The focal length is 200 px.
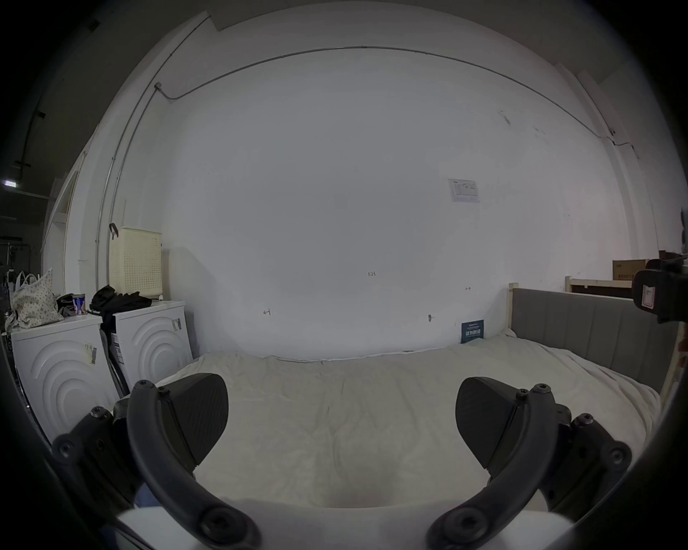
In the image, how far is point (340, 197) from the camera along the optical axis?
114.1 centimetres

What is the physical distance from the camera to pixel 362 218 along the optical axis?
1138 mm

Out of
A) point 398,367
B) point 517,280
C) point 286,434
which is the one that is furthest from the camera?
point 517,280

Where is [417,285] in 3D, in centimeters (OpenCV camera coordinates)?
(42.2, 5.4, 112.8)

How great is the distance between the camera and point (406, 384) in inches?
28.17

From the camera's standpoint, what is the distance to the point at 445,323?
44.03 inches

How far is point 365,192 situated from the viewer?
3.723 feet

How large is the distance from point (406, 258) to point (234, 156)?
1.373 m

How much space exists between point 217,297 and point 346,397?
1042mm

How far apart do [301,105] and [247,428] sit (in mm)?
1846

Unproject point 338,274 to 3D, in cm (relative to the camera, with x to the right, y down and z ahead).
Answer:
(-3.5, -1.2, 114.6)

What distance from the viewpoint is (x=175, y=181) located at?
3.910 feet

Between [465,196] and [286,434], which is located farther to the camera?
[465,196]

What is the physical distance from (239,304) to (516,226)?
1964 millimetres

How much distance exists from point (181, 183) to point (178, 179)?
7.4cm

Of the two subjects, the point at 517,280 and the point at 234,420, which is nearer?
the point at 234,420

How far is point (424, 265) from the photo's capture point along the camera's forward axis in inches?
44.32

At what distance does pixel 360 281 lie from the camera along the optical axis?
1.140m

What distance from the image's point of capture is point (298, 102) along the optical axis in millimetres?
1130

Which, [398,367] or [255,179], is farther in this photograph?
[255,179]

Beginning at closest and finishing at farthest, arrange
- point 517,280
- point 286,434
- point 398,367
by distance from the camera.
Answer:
1. point 286,434
2. point 398,367
3. point 517,280

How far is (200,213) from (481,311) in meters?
2.017

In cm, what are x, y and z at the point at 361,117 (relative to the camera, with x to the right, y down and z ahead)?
(11.4, -108.2, 112.1)
